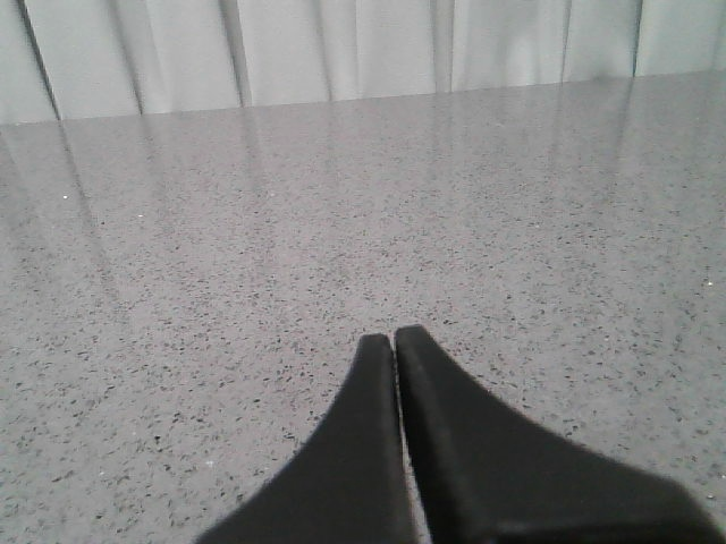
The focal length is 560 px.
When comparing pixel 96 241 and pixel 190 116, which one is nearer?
pixel 96 241

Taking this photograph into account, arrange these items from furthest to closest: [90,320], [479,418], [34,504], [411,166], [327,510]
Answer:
[411,166]
[90,320]
[34,504]
[479,418]
[327,510]

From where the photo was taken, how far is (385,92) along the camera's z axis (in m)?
0.708

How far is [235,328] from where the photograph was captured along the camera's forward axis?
0.949 feet

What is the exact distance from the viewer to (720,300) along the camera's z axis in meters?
0.279

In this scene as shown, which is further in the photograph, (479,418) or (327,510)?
(479,418)

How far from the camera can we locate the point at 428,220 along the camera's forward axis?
0.388 meters

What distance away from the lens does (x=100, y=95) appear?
0.702 m

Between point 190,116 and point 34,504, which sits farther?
point 190,116

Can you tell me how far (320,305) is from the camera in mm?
302

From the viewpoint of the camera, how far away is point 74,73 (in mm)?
687

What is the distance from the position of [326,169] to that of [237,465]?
328mm

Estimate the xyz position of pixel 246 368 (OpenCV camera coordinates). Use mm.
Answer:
(-48, 57, 260)

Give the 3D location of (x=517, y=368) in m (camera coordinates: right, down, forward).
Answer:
(0.074, 0.054, 0.247)

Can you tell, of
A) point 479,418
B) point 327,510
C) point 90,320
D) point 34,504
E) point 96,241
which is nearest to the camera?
point 327,510

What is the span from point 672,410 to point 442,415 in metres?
0.185

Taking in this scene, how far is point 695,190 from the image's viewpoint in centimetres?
39.4

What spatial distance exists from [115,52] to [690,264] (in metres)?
0.647

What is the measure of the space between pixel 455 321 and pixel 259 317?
0.335ft

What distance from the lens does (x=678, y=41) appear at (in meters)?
0.687

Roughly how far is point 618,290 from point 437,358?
232 millimetres

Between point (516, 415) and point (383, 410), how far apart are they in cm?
1.8

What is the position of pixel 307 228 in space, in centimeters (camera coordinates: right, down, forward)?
(-3.0, -1.3, 39.2)
